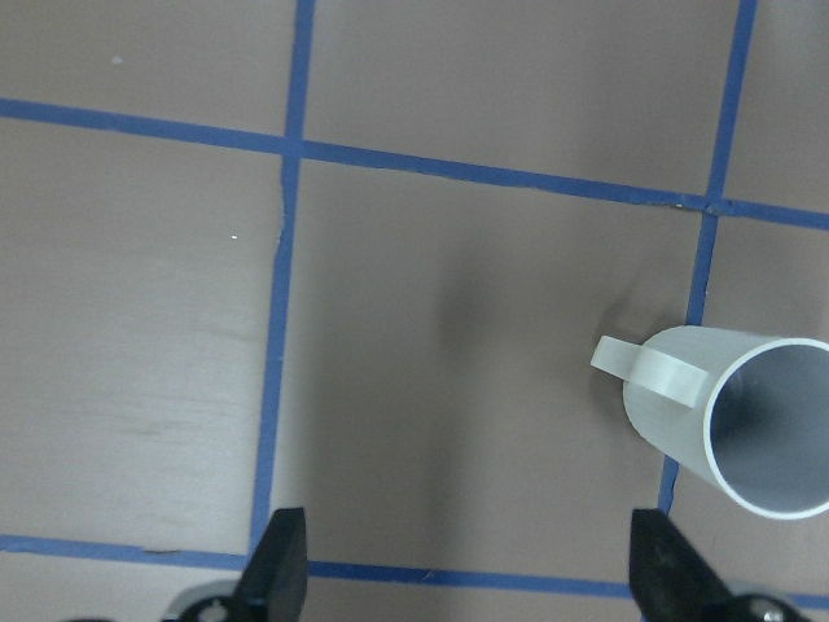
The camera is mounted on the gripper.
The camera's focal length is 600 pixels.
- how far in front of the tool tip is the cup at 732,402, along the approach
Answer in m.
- 0.195 m
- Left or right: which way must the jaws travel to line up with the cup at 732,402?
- Right
